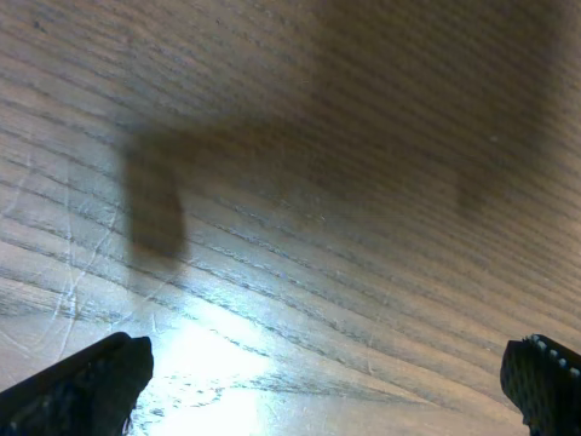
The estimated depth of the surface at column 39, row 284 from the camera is 12 cm.
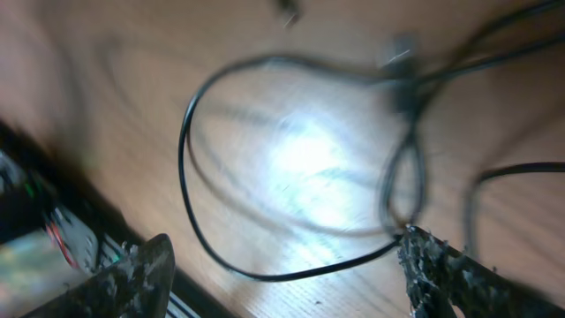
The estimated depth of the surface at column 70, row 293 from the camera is 6 cm.
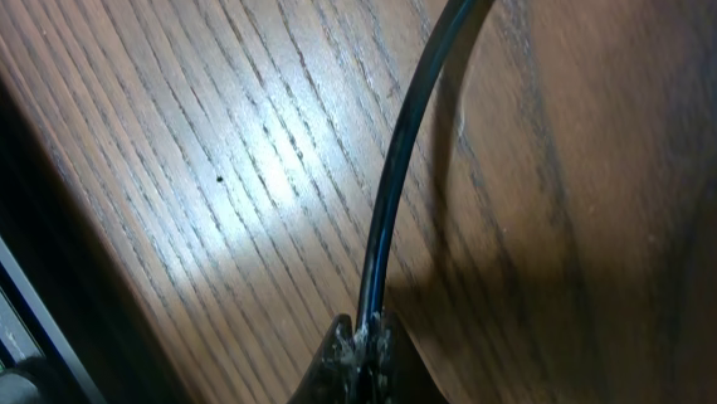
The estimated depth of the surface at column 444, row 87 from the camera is 9 cm.
